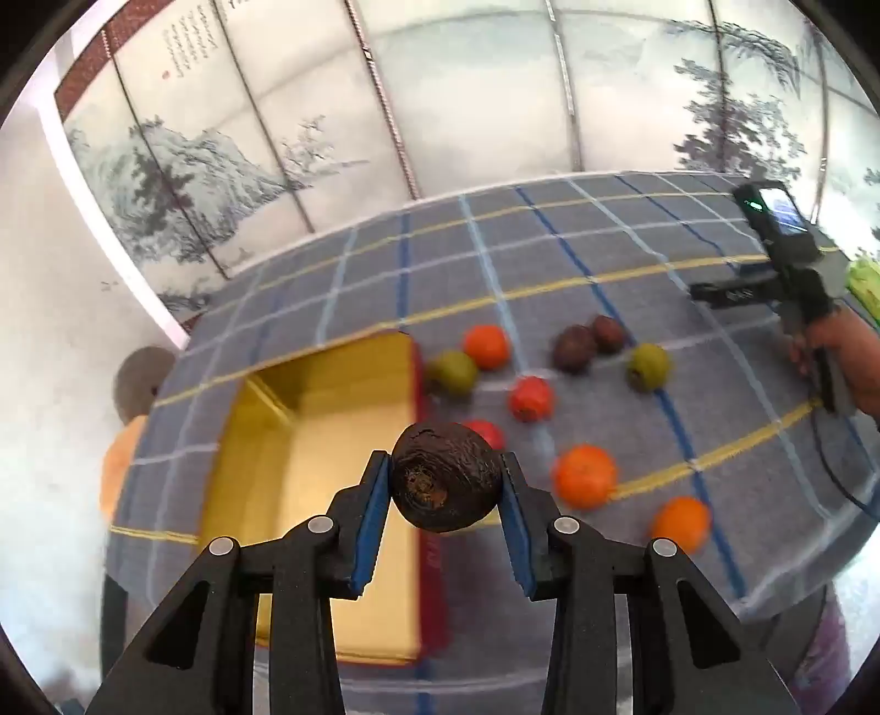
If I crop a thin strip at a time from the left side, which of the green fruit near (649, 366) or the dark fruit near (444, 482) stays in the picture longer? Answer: the green fruit
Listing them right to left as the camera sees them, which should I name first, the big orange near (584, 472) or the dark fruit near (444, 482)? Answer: the big orange
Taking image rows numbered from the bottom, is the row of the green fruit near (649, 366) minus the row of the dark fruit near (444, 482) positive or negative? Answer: positive
